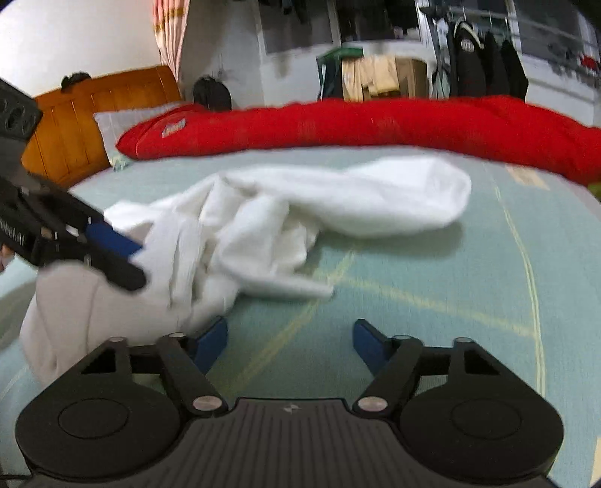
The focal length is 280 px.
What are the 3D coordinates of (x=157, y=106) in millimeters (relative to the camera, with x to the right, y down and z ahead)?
(-808, -911, 1358)

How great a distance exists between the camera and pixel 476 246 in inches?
8.50

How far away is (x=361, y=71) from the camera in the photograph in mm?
1369

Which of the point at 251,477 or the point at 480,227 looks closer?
the point at 251,477

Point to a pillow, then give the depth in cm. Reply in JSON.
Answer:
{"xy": [112, 127], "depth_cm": 109.0}

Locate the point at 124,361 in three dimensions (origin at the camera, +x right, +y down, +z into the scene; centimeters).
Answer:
(-4.9, 3.0, 6.7)

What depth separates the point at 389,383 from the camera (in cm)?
6.6

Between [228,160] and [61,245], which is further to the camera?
[228,160]

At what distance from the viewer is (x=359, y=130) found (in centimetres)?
56.0

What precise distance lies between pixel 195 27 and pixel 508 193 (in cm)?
229.1

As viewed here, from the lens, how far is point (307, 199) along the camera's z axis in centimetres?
18.2

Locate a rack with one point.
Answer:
[488, 14]

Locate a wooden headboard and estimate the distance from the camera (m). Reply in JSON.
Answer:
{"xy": [90, 122], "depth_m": 1.038}

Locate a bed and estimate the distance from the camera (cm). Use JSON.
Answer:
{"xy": [488, 262], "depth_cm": 19.4}

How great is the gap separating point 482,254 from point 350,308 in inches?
5.36

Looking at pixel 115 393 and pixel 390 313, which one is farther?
pixel 390 313

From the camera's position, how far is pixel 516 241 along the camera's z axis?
0.700 ft

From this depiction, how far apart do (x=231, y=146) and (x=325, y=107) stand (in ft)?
0.918

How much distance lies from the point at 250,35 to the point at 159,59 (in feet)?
3.644

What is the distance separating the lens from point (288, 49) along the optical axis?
6.595ft

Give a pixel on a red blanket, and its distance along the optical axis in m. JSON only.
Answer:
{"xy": [357, 124], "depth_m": 0.558}

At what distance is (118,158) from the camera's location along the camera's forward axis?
3.538 feet
